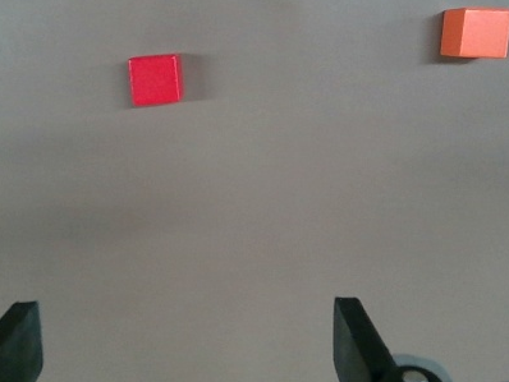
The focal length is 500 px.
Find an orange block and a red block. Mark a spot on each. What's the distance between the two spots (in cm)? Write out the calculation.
Orange block: at (476, 32), depth ≈ 49.7 cm
Red block: at (154, 81), depth ≈ 50.8 cm
Gap across the image ≈ 32.9 cm
Depth gap = 50.8 - 49.7 = 1.1 cm
Distance = √(gap across the image² + depth gap²) = √(32.9² + 1.1²) = 32.9 cm
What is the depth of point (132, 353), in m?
0.61
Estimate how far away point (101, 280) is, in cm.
59.3
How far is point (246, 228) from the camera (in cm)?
58.0
